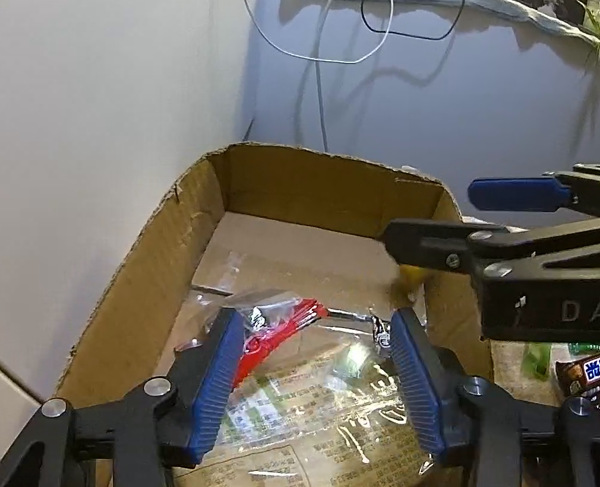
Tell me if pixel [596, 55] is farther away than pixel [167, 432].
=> yes
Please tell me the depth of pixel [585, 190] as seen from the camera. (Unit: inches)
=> The range from the camera to pixel [585, 190] is 4.9 in.
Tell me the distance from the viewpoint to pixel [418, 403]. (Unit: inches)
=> Pixel [418, 403] is at a depth of 3.2 in.
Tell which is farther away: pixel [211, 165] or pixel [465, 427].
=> Out of pixel [211, 165] and pixel [465, 427], the one further from the camera is pixel [211, 165].
